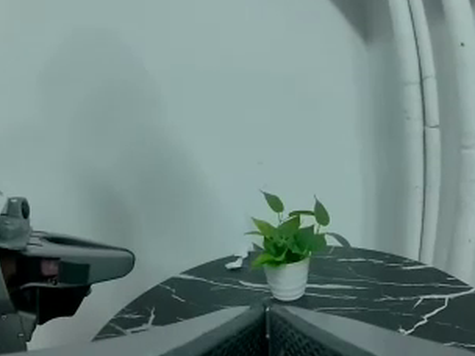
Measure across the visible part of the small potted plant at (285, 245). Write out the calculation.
Real span ~ 18.7 cm
Endpoints: (270, 290), (297, 210)
Apparent span = sqrt((297 - 270)**2 + (290 - 210)**2) = 84 px
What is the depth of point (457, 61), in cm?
52.5
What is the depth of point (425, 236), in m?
0.726
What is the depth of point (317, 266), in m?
0.631
